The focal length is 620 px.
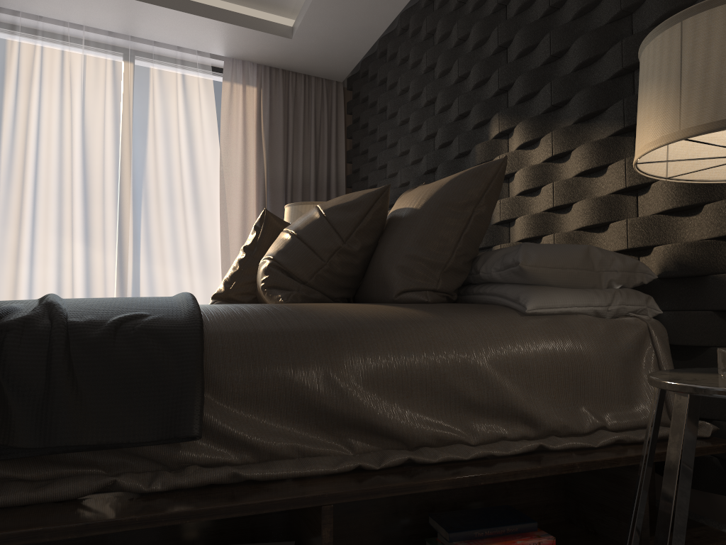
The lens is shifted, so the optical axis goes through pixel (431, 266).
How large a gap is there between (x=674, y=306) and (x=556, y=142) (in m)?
0.83

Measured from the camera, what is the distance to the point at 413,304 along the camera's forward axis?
5.72 ft

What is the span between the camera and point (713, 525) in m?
1.74

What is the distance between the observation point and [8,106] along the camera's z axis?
3.91 meters

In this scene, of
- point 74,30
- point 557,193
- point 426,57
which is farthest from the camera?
point 74,30

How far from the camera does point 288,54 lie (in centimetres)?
459

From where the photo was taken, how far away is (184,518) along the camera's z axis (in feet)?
3.45

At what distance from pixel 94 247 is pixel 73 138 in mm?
739

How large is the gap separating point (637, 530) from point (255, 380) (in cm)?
85

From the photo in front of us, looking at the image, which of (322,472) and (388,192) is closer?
(322,472)

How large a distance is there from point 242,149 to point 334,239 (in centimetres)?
297

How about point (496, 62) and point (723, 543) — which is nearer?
point (723, 543)

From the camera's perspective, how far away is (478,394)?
1.48 metres

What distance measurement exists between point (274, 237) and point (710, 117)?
5.70 ft

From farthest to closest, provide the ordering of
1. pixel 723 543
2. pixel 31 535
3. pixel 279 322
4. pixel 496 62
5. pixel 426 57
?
pixel 426 57 > pixel 496 62 > pixel 723 543 > pixel 279 322 > pixel 31 535

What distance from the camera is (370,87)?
4.57 m

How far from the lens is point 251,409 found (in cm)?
129

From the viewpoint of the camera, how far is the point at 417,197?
205 cm

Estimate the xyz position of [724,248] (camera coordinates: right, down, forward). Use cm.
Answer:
(81, -5, 171)

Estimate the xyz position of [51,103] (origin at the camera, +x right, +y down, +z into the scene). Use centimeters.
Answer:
(-245, -105, 402)

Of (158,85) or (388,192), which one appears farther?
(158,85)

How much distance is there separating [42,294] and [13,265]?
0.78ft

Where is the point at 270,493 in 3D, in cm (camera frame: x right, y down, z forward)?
(-30, 42, 115)
